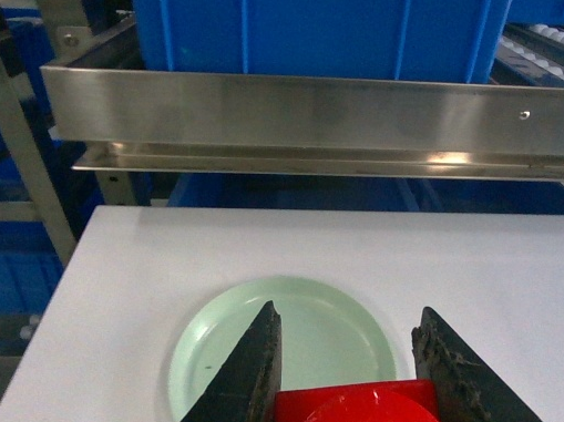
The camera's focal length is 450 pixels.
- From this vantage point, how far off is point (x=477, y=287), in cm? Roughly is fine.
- 45cm
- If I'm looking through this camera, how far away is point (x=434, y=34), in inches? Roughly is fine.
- 15in
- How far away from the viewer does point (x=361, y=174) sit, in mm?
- 468mm
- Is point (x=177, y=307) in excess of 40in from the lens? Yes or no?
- No
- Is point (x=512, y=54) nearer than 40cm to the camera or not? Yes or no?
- No
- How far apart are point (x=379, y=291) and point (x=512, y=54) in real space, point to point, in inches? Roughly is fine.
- 18in
